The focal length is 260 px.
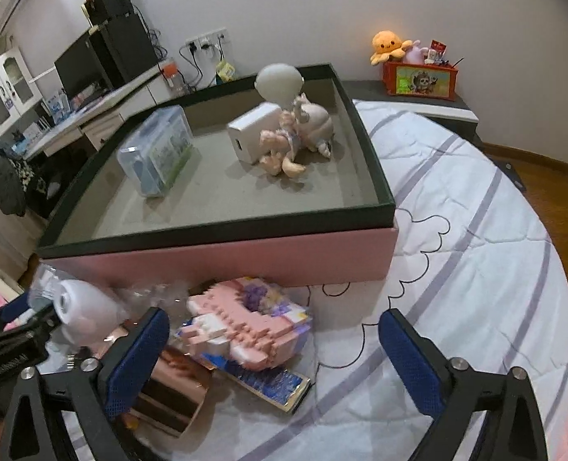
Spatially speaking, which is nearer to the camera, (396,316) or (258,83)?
(396,316)

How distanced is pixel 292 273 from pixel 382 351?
2.47 inches

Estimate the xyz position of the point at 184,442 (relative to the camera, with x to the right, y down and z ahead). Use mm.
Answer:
(-52, 114, 94)

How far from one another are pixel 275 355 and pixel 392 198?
0.263 feet

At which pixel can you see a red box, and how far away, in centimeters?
(422, 78), 80.3 centimeters

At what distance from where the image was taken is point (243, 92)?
0.265m

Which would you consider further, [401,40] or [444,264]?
[401,40]

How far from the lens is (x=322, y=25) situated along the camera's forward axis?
2.882 feet

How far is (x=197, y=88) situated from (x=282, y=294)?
1.444 metres

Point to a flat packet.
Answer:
(273,386)

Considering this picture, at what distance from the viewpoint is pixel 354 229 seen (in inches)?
4.15

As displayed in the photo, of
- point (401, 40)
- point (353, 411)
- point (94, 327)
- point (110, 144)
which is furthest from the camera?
point (401, 40)

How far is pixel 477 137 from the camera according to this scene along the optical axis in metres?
0.813

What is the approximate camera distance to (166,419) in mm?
81

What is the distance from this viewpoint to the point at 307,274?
13.3cm

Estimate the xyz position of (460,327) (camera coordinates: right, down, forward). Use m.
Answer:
(0.095, 0.050, 0.106)

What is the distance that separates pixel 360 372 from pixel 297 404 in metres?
0.034

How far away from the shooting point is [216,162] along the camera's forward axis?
23.7 cm

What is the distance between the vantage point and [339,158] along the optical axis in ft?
0.677

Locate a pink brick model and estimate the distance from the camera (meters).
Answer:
[244, 336], 0.096 meters
